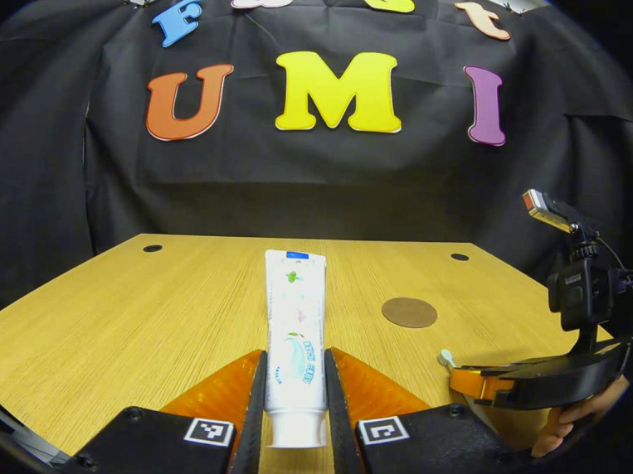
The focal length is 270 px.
What's the depth of point (450, 186) in this frame? Report lengths in cm.
67.0
Find the depth of point (198, 198). Report lengths in cm.
67.1
Give me the range from the camera to point (251, 107). Report lengths in cm.
61.2
Need depth of point (484, 258) from the camera. Report lengths in cm.
62.3
I need the depth offset of point (114, 232) relative to point (479, 349), please. Report lengths in cm.
38.6
Checking: how far is point (198, 198) from point (114, 232)? Report lengths in cm.
32.7
